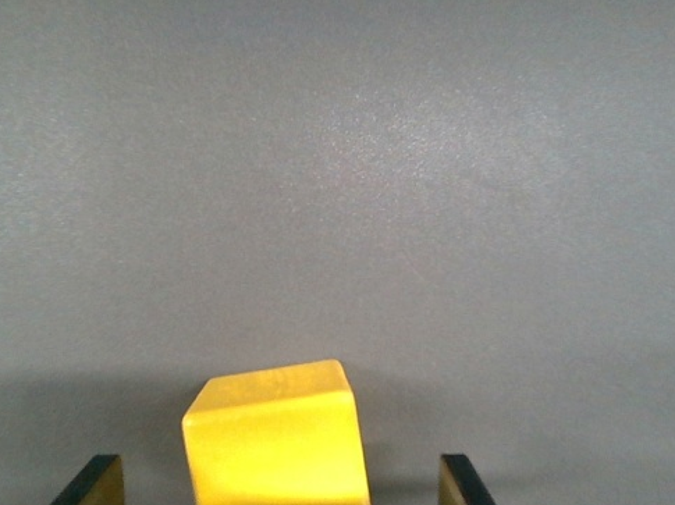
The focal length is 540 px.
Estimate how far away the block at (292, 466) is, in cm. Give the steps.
True size ≈ 4.6 cm
Edge pixels: (194, 483), (363, 455)
Size in pixels = sqrt((363 - 194)^2 + (483 - 455)^2) = 171 px
Depth = focal length * true size / size in pixels = 540 * 4.6 / 171 = 14.5 cm
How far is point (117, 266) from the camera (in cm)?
19.7
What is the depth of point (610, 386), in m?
0.207
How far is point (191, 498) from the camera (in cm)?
20.0
